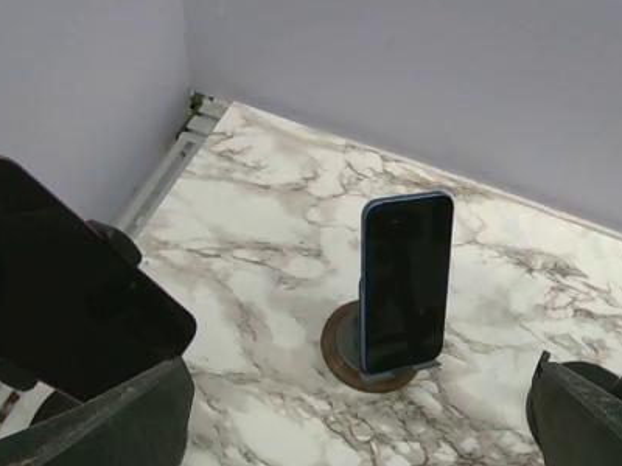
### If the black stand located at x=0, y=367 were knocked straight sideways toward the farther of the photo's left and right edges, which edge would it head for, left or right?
right

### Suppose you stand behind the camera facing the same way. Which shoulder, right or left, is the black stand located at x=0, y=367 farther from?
right

